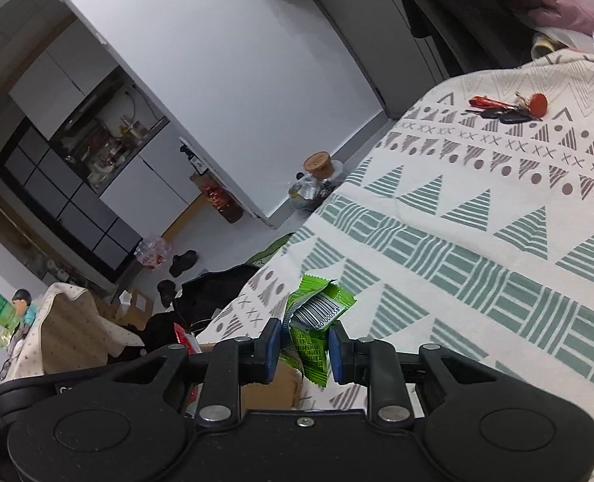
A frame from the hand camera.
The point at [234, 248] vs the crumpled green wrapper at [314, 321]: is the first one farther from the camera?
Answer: yes
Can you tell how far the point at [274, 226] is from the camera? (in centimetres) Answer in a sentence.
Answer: Seen from the camera, the point at [274, 226] lies at a depth of 150.9cm.
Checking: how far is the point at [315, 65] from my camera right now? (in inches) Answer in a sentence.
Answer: The camera is separated from the point at [315, 65] by 52.1in.
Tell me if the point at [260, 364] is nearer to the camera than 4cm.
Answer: no
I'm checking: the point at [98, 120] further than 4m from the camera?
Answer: no
